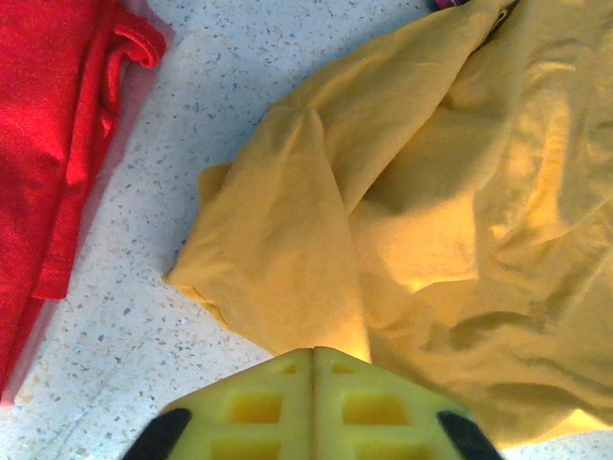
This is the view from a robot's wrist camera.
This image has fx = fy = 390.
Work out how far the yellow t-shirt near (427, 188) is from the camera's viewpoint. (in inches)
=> 9.0in
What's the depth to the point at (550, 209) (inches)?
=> 13.1in
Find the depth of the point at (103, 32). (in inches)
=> 6.9in
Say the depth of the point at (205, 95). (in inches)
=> 9.2in
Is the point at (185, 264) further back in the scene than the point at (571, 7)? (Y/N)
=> N
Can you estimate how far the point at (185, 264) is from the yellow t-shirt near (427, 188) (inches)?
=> 5.7in
